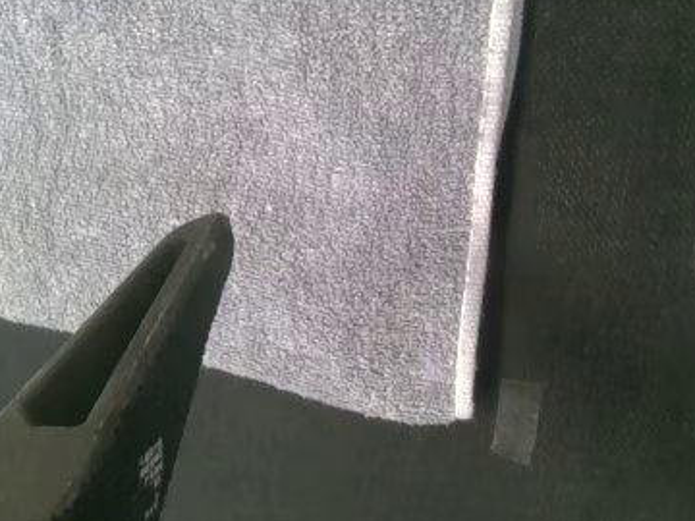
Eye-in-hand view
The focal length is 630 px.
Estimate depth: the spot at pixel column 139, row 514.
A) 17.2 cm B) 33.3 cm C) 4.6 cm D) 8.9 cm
D
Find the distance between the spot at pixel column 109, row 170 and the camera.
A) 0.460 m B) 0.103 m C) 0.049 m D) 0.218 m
D
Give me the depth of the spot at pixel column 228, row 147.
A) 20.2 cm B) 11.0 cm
A
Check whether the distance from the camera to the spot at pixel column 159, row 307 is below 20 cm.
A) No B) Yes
B
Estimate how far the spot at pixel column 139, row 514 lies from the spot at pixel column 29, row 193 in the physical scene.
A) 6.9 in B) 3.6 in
A
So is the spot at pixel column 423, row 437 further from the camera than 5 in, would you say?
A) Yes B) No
A
